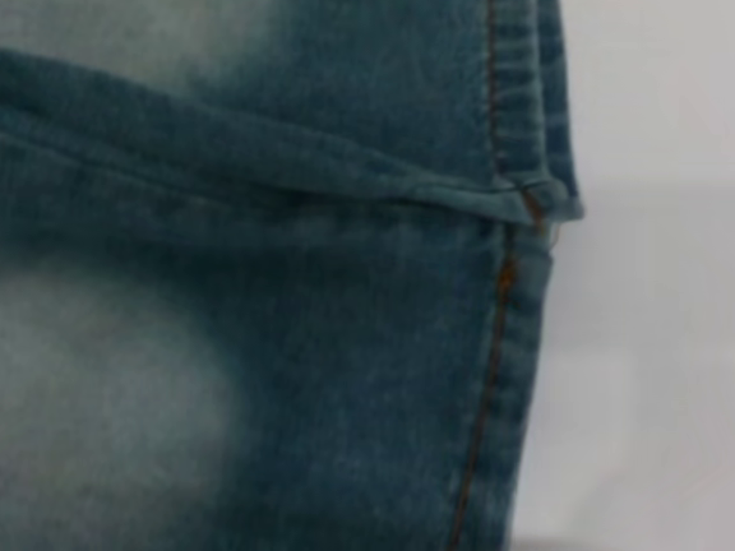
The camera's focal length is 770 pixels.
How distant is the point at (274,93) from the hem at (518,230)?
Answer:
Straight line: 9.2 cm.
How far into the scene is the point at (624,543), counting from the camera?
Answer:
The camera is 22.2 cm from the point at (624,543).
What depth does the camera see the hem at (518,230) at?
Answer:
Maybe 23.4 cm.
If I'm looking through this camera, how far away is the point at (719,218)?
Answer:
Approximately 25.5 cm.
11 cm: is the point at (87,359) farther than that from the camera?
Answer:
yes
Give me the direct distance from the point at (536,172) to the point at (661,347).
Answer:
Approximately 6.7 cm.
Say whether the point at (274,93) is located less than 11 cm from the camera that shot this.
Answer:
no
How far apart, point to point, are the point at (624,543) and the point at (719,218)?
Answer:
My estimate is 10.9 cm.
